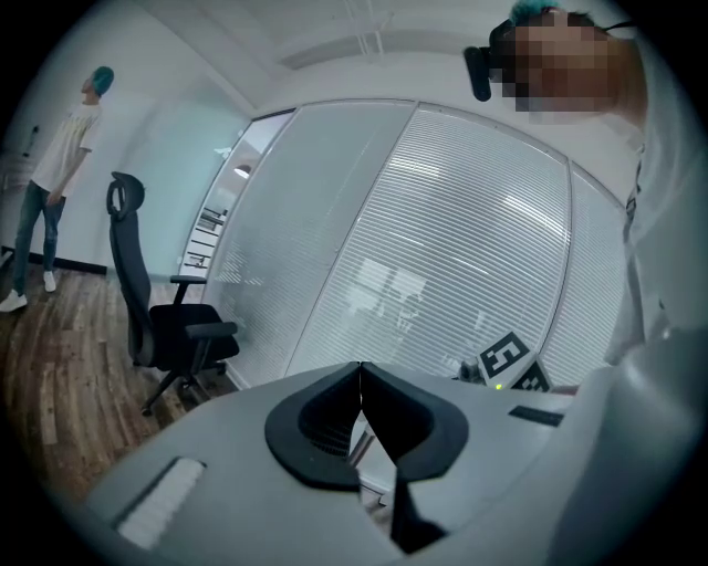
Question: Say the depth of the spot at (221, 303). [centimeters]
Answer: 113.1 cm.

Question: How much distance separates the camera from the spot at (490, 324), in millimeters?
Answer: 598 mm.

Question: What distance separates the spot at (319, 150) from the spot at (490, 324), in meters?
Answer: 1.450 m.

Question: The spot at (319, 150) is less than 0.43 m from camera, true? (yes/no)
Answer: No.

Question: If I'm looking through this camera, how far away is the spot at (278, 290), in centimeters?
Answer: 95.0 cm.

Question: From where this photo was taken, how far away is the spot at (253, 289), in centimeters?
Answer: 102.1 cm.

